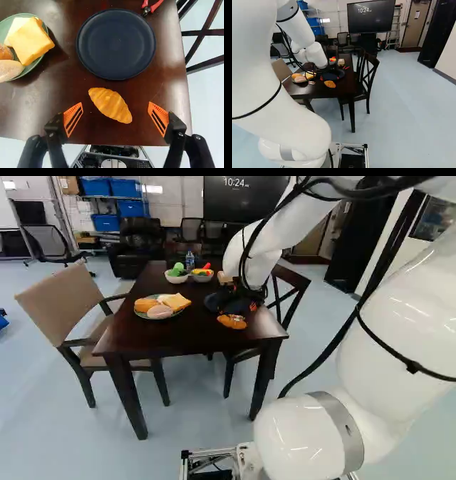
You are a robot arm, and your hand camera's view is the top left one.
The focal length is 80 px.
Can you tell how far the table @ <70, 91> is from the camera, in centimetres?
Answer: 26.3
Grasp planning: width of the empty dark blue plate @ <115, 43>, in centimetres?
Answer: 26.3
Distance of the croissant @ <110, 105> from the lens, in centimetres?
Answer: 21.2
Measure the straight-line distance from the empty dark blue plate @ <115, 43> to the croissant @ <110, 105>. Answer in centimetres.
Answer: 21.2
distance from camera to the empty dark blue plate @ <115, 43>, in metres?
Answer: 0.290
